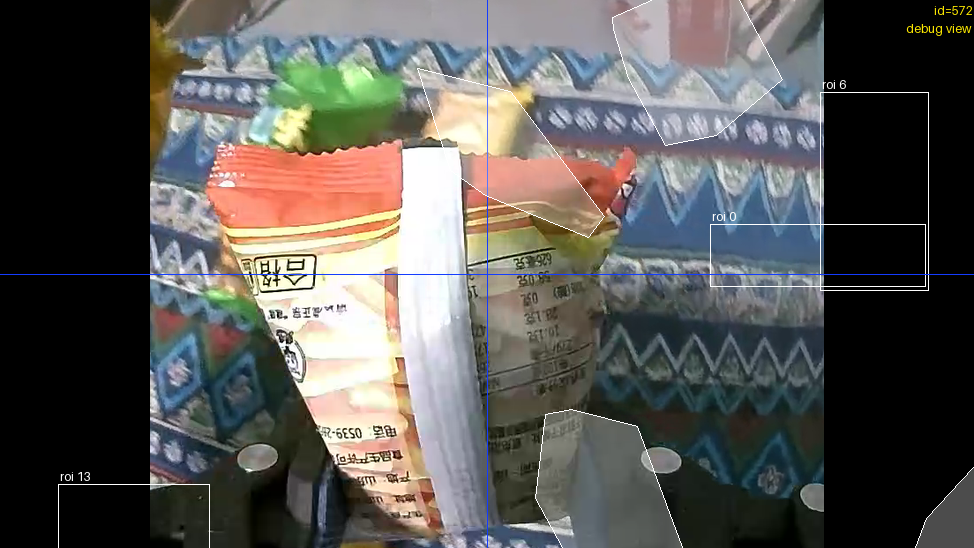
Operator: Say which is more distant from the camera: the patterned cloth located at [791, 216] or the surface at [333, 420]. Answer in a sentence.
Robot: I think the patterned cloth located at [791, 216].
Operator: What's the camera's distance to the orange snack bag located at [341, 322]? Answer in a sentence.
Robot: It's about 8.0 centimeters away.
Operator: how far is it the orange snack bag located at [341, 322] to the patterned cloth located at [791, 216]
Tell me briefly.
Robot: About 23.6 centimeters.
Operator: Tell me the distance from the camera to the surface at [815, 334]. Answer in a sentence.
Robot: The camera is 22.7 centimeters from the surface at [815, 334].
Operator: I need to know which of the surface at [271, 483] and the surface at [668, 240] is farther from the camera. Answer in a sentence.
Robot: The more distant is the surface at [668, 240].
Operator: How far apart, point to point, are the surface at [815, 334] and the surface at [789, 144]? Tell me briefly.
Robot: Straight line: 9.5 centimeters.
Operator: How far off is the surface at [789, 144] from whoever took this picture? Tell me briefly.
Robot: 23.9 centimeters or so.
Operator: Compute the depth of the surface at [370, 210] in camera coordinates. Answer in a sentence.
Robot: It's 8.4 centimeters away.
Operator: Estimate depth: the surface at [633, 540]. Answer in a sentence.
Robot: The camera is 7.1 centimeters from the surface at [633, 540].
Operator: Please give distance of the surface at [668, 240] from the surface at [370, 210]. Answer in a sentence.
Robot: It comes to 19.5 centimeters.
